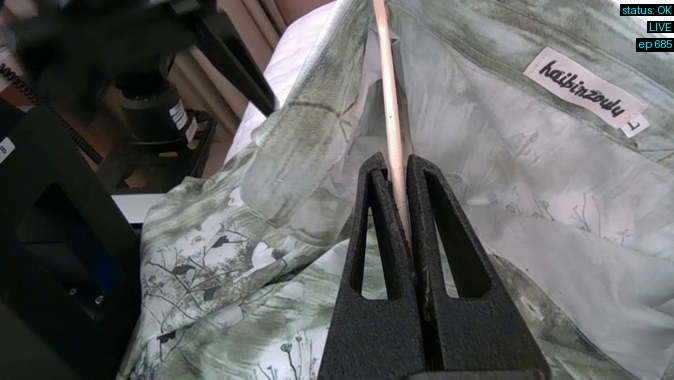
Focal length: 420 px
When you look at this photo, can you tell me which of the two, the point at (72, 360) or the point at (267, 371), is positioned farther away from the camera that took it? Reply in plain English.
The point at (72, 360), by depth.
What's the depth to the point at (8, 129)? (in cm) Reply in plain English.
The camera is 30.7 centimeters from the point at (8, 129).
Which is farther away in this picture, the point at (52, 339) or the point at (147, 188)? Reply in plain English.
It's the point at (147, 188).
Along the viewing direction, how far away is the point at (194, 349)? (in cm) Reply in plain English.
About 34.0 centimeters.
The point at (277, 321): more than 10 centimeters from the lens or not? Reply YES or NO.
YES
